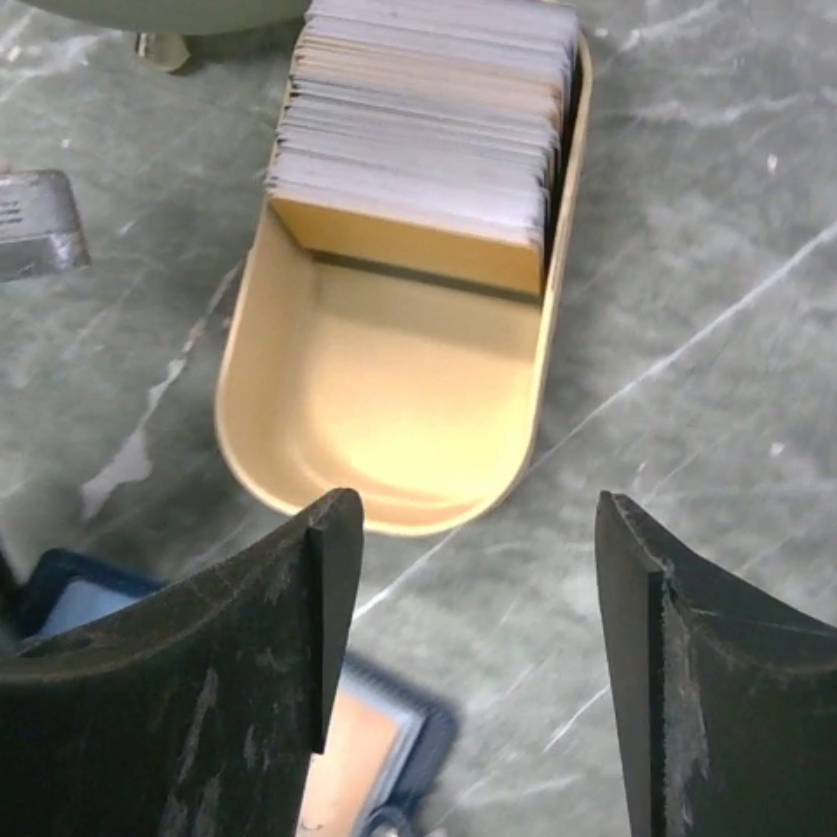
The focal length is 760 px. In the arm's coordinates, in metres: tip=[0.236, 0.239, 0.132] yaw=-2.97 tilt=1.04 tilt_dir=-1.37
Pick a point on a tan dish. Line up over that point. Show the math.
Tan dish: at (386, 367)
Where the gripper would land: (513, 524)
Offset right in the picture ≈ -0.046 m
Offset up in the picture ≈ 0.057 m
Picture right, in the arm's axes = (cos(yaw), sin(yaw)) = (cos(-2.97), sin(-2.97)) = (-0.985, -0.171)
Picture up, in the arm's axes = (-sin(yaw), cos(yaw)) = (0.171, -0.985)
Move = offset right × picture right + offset up × picture up = -0.046 × (-0.985, -0.171) + 0.057 × (0.171, -0.985) = (0.055, -0.048) m
Target = tip + move = (0.236, 0.239) + (0.055, -0.048) = (0.291, 0.191) m
Distance to move = √(0.055² + (-0.048)²) = 0.073 m
Already lined up (within 0.02 m)? 0.073 ≥ 0.02, so no
